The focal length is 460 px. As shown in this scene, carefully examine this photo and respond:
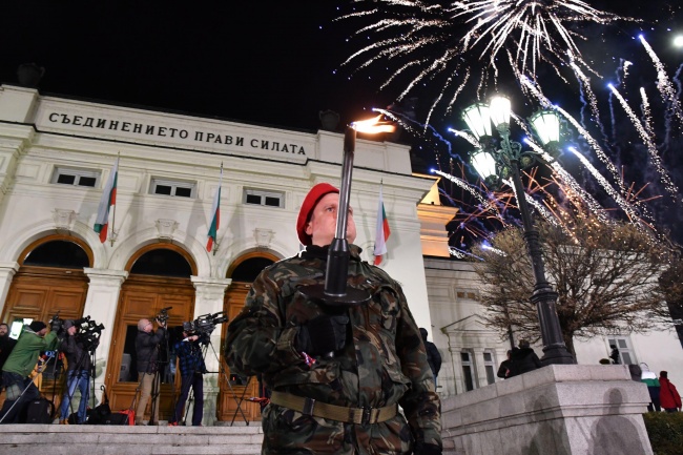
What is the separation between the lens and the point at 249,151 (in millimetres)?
16734

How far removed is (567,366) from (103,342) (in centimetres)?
1142

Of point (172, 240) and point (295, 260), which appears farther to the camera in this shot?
point (172, 240)

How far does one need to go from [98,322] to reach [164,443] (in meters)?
6.56

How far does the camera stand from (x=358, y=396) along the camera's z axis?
2000 millimetres

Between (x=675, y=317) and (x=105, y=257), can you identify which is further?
(x=675, y=317)

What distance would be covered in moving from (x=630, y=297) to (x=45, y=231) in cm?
2190

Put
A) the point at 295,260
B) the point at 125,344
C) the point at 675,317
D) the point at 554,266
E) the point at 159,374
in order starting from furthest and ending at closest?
the point at 675,317
the point at 554,266
the point at 125,344
the point at 159,374
the point at 295,260

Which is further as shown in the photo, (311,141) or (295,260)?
(311,141)

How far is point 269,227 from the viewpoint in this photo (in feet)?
50.4

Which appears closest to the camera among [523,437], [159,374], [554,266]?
[523,437]

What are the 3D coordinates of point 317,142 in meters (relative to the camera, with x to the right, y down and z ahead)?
(-0.92, -3.30, 17.64)

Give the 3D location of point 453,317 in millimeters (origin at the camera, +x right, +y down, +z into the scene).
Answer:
(4788, 3866, 19484)

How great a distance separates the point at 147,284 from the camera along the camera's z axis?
13.9 meters

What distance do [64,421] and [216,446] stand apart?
367 centimetres

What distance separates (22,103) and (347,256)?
683 inches

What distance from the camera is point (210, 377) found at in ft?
41.6

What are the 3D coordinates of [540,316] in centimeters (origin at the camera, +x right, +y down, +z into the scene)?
(311, 139, 711)

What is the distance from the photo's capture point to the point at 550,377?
570 centimetres

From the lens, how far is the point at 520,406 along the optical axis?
6.13m

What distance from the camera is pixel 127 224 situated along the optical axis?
14109 mm

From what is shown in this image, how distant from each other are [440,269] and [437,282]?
61 centimetres

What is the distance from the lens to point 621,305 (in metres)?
18.7
